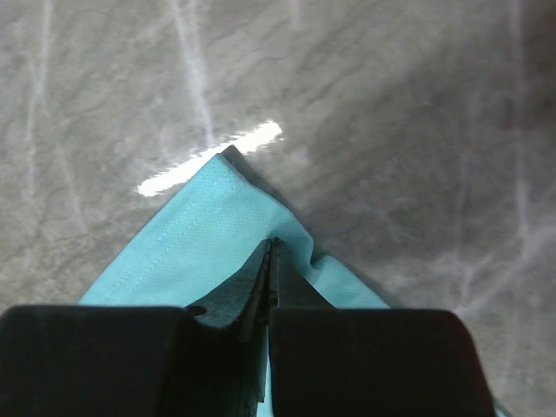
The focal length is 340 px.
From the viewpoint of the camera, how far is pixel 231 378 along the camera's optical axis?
58 millimetres

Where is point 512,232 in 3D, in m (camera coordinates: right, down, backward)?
(0.088, 0.010, -0.131)

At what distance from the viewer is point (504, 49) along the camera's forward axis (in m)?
0.11

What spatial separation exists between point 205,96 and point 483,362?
16.8cm

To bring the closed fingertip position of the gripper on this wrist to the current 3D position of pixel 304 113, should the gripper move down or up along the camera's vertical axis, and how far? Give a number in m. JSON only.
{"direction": "up", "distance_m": 0.054}

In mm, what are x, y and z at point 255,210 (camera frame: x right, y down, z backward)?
(-12, 2, -143)

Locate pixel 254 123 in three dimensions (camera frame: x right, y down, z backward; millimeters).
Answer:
(-12, -33, -135)

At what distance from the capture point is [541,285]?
0.14 m

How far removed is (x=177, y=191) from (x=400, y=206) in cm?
9.5

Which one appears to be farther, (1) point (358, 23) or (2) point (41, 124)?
(2) point (41, 124)

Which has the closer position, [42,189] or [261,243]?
[261,243]

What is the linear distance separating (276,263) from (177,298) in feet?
0.26

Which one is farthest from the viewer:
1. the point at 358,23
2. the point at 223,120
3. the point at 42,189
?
the point at 42,189

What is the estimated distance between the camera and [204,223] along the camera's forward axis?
0.491ft

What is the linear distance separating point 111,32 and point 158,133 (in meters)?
0.04

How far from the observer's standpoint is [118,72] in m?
0.14

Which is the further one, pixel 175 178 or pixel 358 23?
pixel 175 178

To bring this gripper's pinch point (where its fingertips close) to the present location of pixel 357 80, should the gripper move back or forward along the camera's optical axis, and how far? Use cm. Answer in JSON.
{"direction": "back", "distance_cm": 2.7}

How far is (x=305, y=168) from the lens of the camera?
0.450ft

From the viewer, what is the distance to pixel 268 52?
0.409 feet

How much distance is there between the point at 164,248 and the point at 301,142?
80 mm

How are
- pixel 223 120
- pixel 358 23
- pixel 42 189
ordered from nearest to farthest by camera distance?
1. pixel 358 23
2. pixel 223 120
3. pixel 42 189

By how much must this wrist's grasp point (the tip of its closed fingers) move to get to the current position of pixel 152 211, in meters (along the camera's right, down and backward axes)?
(-0.056, -0.016, -0.008)

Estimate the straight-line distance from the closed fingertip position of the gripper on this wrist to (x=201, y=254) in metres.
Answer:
0.03

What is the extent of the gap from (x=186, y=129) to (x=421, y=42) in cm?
9.4

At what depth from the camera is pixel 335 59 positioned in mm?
121

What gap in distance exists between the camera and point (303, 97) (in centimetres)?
12.8
